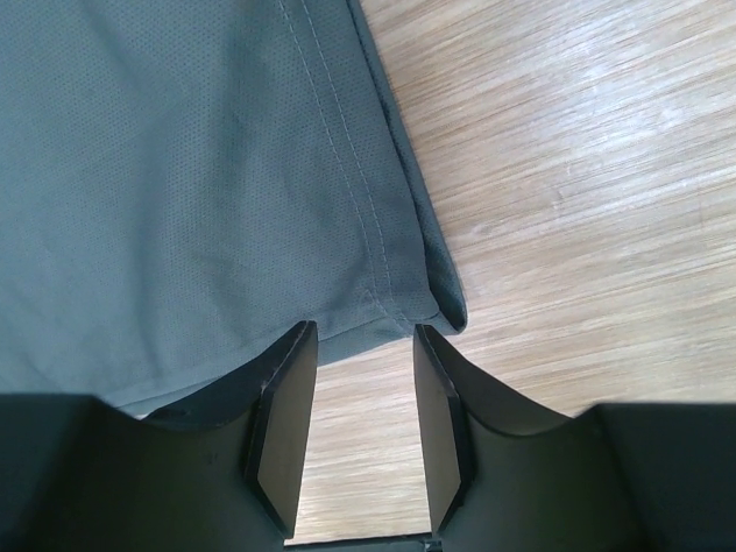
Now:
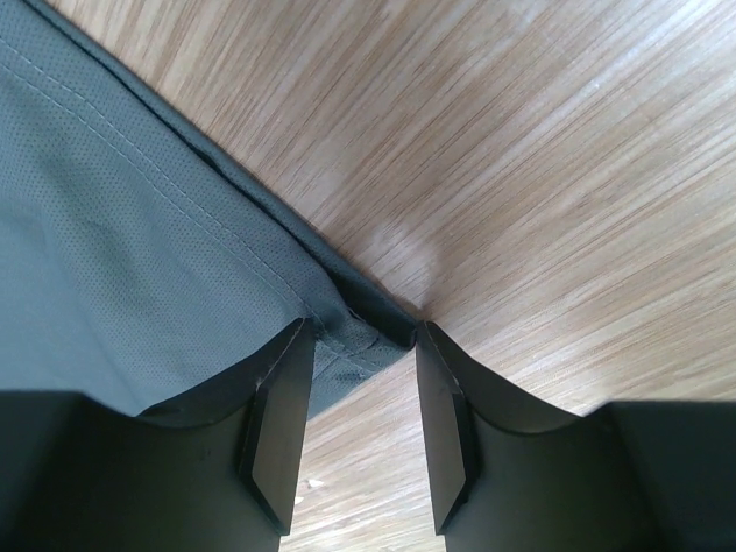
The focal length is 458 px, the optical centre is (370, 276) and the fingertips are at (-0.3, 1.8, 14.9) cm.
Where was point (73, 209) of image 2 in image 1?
[230, 97]
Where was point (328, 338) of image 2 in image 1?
[389, 299]
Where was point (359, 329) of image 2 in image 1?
[424, 299]
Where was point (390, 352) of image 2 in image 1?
[442, 327]
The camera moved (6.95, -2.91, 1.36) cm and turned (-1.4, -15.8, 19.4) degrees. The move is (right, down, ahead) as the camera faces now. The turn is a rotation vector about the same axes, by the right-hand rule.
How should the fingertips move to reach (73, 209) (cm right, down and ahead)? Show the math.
Match in image 1: (230, 97)
Lens distortion: small
With the camera's turn undone = (230, 97) rotated by (1.4, 15.8, -19.4) degrees = (308, 129)
Disparity in x = 308 - 73 = 235 px
Pixels from centre = 308 - 370 = -62 px
Depth = (focal length * move right - pixels from centre * move ahead) / disparity = (458 * 6.95 - (-62) * 1.36) / 235 = (3183.1 - (-84.32)) / 235 = 3267.42 / 235 = 13.9 cm
Right of the camera = (x - centre x) * depth / focal length = (73 - 370) * 13.9 / 458 = -9.0 cm
Down from the camera = (y - centre y) * depth / focal length = (209 - 276) * 13.9 / 458 = -2.0 cm
From the fingertips = (right, down, depth) - fingertips = (-9.0, -2.0, 13.9) - (-0.3, 1.8, 14.9) = (-8.7, -3.8, -1.0) cm
Would the fingertips close on that exact spot? no
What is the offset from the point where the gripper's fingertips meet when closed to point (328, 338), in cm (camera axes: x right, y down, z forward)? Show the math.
Match in image 1: (389, 299)
Lens distortion: small
With the camera's turn undone = (389, 299) rotated by (1.4, 15.8, -19.4) degrees = (523, 259)
Disparity in x = 523 - 328 = 195 px
Pixels from centre = 523 - 370 = 153 px
Depth = (focal length * move right - pixels from centre * move ahead) / disparity = (458 * 6.95 - 153 * 1.36) / 195 = (3183.1 - 208.08) / 195 = 2975.02 / 195 = 15.3 cm
Right of the camera = (x - centre x) * depth / focal length = (328 - 370) * 15.3 / 458 = -1.4 cm
Down from the camera = (y - centre y) * depth / focal length = (338 - 276) * 15.3 / 458 = 2.1 cm
From the fingertips = (right, down, depth) - fingertips = (-1.4, 2.1, 15.3) - (-0.3, 1.8, 14.9) = (-1.1, 0.3, 0.4) cm
Would the fingertips close on that exact spot? yes
